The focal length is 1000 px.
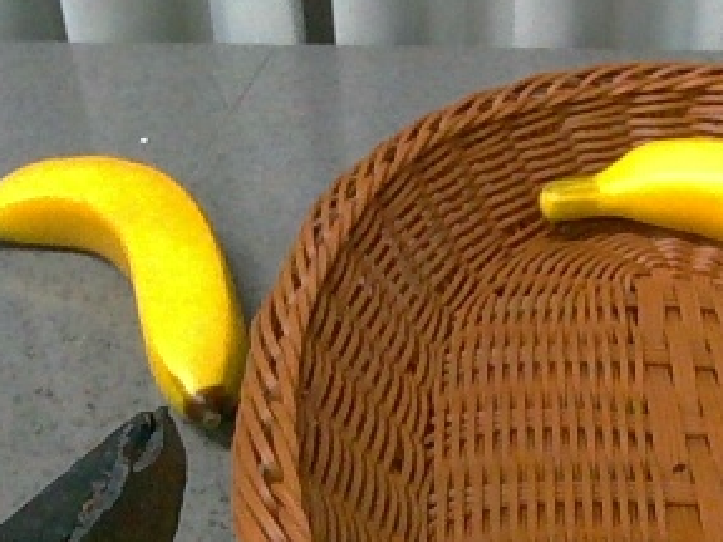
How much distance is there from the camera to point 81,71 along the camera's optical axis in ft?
2.02

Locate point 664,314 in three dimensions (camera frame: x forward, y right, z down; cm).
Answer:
(35.2, 10.9, 1.6)

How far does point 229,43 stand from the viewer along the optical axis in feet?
2.11

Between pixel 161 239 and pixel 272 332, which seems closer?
pixel 272 332

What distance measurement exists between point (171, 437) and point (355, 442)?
0.18m

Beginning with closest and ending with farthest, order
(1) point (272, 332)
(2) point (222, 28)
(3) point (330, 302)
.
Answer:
(1) point (272, 332) → (3) point (330, 302) → (2) point (222, 28)

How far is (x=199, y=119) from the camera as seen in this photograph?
1.788 feet

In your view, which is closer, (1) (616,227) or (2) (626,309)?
(2) (626,309)

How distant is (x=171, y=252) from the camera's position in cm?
36.5

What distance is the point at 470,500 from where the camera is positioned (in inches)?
11.29

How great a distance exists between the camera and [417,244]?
0.36m

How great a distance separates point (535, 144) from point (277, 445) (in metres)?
0.20

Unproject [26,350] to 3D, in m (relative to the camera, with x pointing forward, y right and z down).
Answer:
(0.380, -0.120, 0.028)

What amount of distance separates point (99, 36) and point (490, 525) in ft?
1.57

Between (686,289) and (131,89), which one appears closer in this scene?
(686,289)

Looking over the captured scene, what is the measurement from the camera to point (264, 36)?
0.65 metres

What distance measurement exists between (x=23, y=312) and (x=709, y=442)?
0.845 feet

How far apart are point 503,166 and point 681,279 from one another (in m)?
0.08

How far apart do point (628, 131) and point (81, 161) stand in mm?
230

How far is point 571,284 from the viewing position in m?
0.37

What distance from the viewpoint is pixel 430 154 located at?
37.0 cm

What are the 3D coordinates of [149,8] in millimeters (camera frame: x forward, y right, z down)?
(655, -136, -170)

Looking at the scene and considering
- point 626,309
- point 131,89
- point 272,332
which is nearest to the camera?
point 272,332
